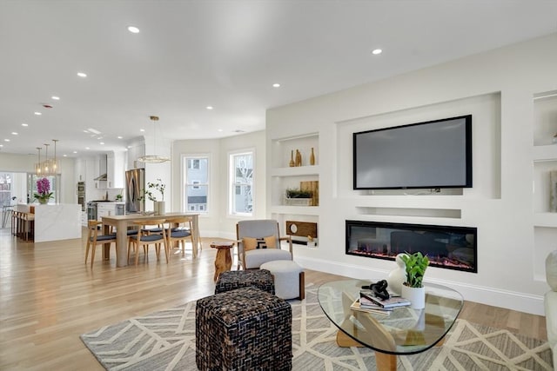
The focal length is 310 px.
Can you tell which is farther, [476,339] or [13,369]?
[476,339]

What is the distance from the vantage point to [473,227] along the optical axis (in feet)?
11.1

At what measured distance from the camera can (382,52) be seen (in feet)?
10.8

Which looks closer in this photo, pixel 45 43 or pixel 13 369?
pixel 13 369

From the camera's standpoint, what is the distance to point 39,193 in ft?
25.6

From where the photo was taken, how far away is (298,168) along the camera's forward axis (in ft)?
16.5

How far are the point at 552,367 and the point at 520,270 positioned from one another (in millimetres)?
1218

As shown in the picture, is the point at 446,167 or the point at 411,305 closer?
the point at 411,305

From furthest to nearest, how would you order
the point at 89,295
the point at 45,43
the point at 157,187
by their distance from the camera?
1. the point at 157,187
2. the point at 89,295
3. the point at 45,43

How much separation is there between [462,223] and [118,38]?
4.08 metres

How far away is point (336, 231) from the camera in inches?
178

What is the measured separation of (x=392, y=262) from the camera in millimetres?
4020

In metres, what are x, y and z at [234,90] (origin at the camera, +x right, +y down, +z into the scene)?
(-0.64, -1.39, 4.48)

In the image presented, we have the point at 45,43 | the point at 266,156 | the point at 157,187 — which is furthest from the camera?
the point at 157,187

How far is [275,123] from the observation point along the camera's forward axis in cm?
536

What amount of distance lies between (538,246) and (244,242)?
129 inches

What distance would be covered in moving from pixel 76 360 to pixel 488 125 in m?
4.39

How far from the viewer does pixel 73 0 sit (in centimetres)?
237

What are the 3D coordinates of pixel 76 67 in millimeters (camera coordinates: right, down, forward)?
(-2388, -1397, 3615)

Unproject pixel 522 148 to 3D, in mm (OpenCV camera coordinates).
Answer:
(2450, -376, 3074)

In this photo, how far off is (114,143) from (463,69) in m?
8.81

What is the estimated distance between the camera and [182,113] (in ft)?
18.8

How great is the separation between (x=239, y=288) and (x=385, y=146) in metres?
2.73
